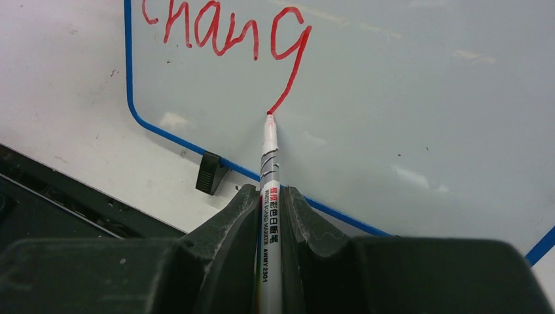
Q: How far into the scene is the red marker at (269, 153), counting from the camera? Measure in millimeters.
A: Estimated at 158 millimeters.
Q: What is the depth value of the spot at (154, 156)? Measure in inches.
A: Roughly 9.9 inches from the viewpoint.
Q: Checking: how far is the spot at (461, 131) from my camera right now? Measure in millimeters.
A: Approximately 147 millimeters.
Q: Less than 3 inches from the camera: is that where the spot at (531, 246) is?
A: no
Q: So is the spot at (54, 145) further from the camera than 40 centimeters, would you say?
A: no
